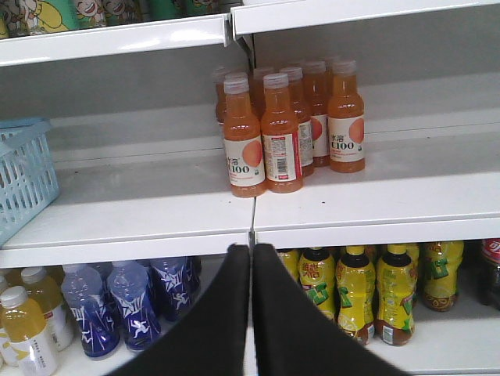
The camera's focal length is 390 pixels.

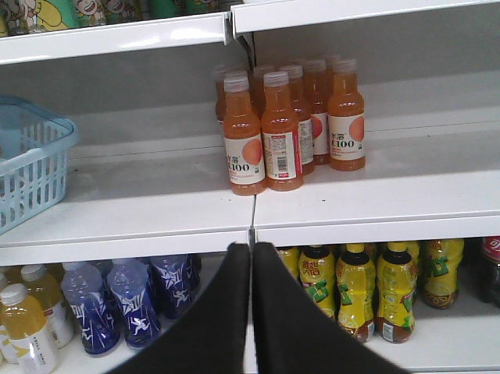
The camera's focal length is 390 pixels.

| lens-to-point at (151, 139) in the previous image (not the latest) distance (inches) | 35.0 |
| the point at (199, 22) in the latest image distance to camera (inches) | 17.8 |
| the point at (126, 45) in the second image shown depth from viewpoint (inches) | 18.3 |
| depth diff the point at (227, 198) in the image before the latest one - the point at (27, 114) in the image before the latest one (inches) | -8.6 |
